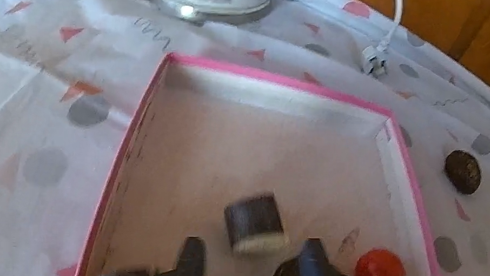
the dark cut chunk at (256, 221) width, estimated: 28 millimetres.
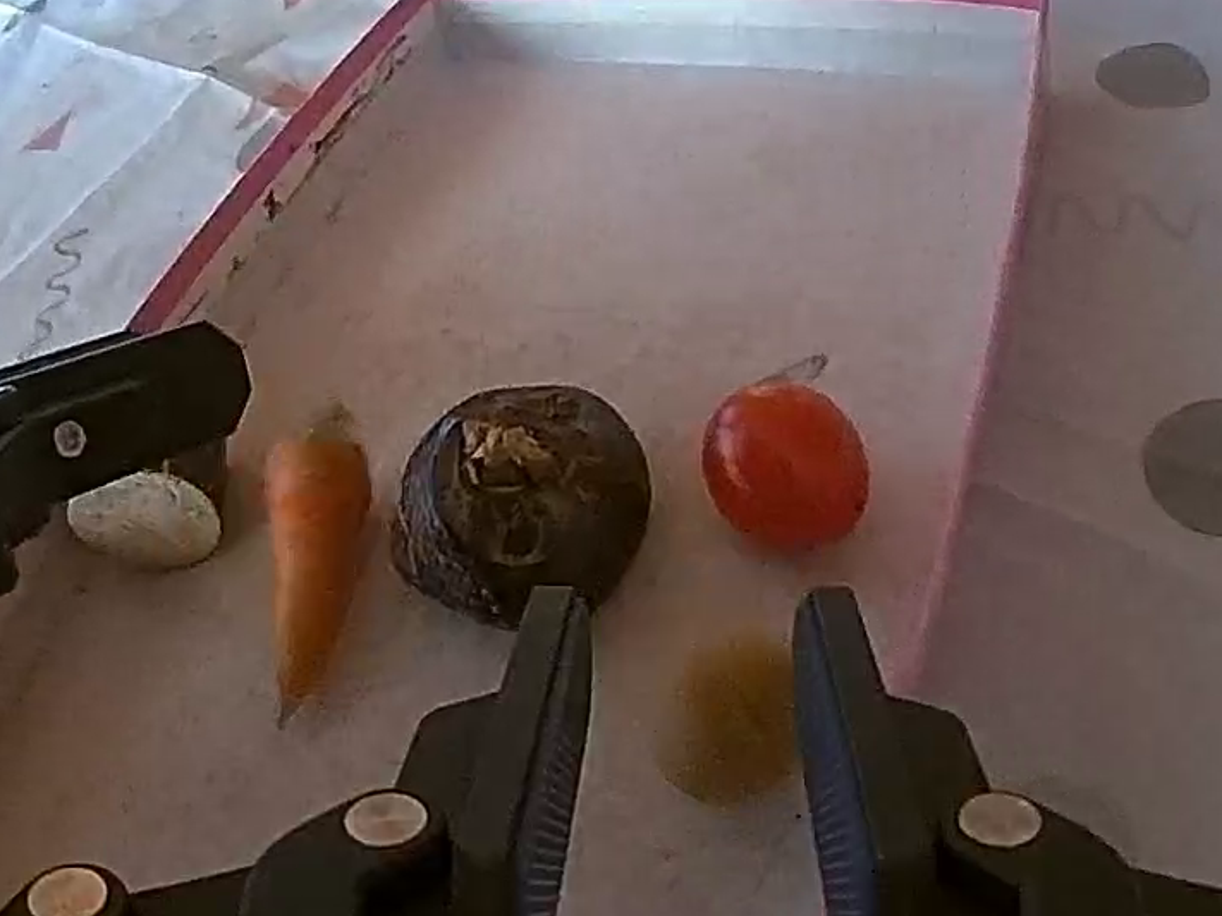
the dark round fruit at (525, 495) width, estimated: 45 millimetres.
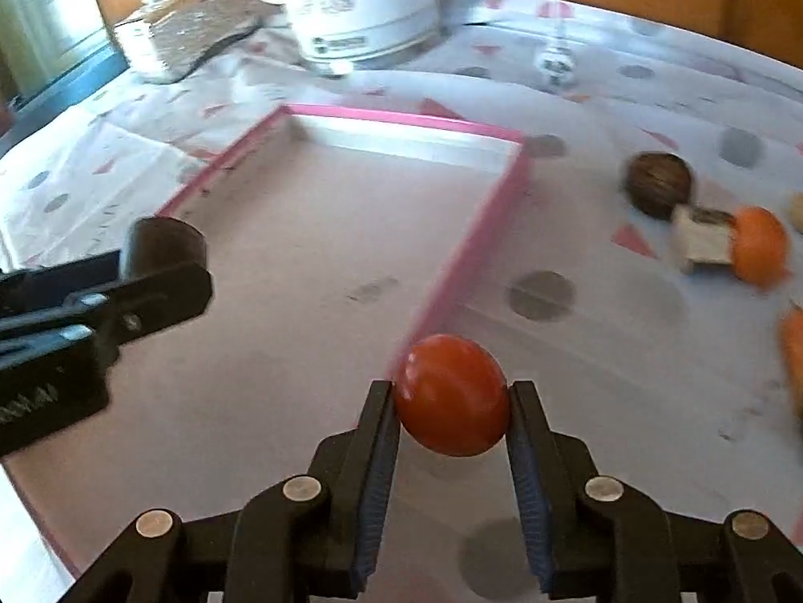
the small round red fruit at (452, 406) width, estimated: 26 millimetres.
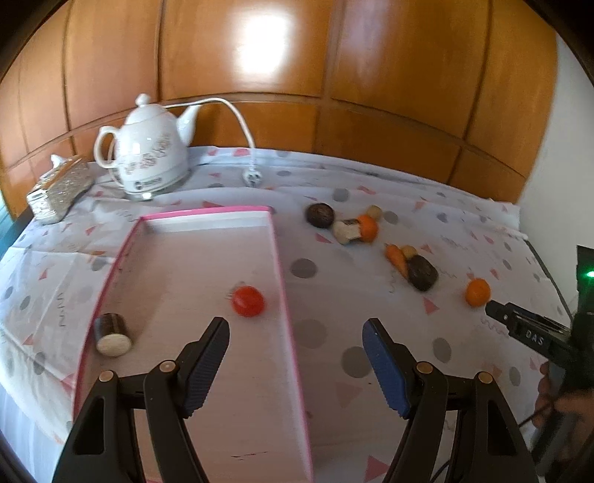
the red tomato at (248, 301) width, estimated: 30 millimetres.
